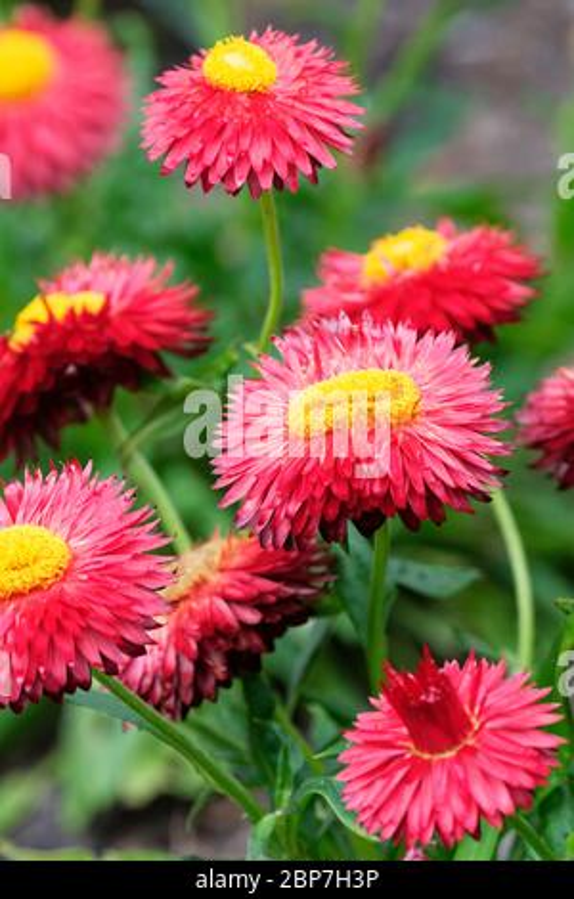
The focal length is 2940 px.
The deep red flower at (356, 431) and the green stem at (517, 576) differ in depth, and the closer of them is the deep red flower.
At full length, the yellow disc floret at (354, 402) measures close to 2.2 centimetres.
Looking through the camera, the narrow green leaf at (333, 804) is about 48.3 centimetres away.
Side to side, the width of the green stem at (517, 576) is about 0.3 centimetres.
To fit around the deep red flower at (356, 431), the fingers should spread 4.8 centimetres.
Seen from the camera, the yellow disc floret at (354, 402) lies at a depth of 48.3 centimetres.
